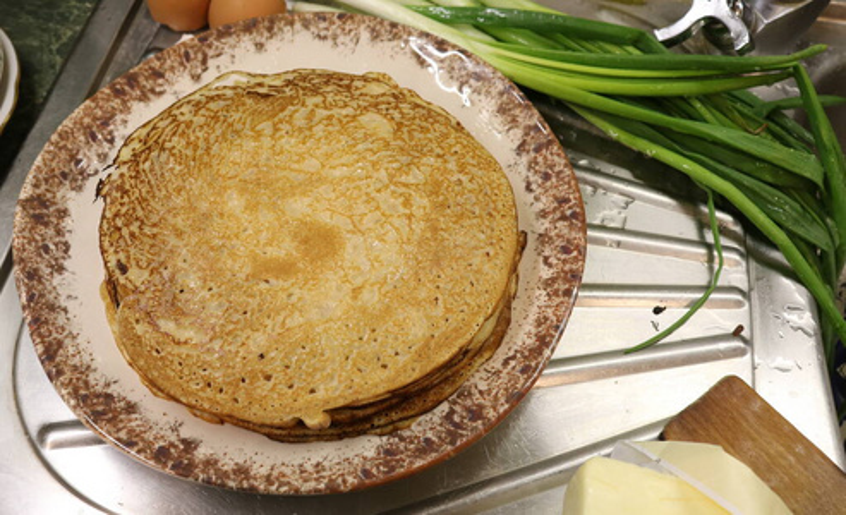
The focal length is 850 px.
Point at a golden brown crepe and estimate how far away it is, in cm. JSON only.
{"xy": [308, 253], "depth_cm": 43.4}
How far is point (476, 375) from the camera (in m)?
0.437
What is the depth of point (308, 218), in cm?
44.3
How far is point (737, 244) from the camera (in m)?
0.553
